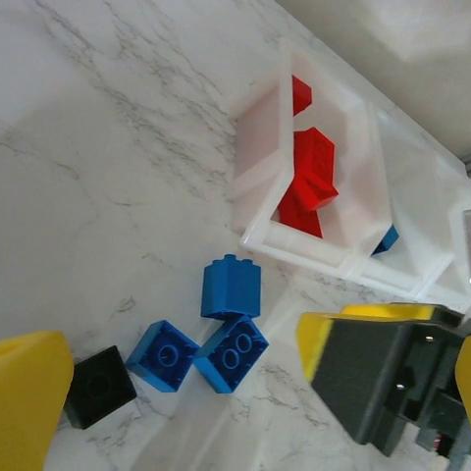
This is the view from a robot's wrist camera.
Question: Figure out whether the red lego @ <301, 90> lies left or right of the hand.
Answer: Right.

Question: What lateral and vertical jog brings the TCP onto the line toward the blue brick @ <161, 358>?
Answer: 6.3 cm left and 10.9 cm down.

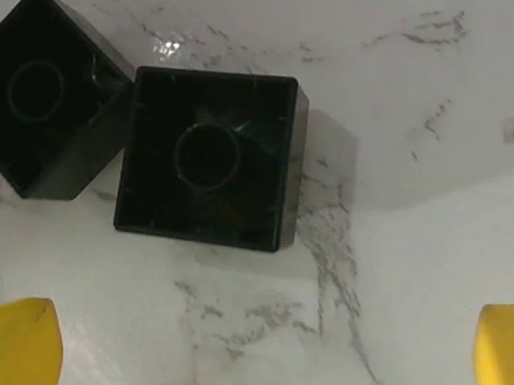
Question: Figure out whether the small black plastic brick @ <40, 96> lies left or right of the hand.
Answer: Left.

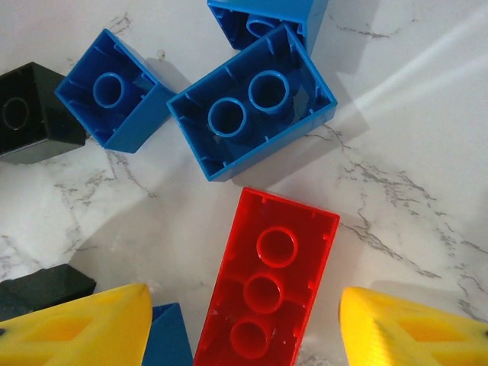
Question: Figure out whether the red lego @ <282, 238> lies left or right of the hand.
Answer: Right.

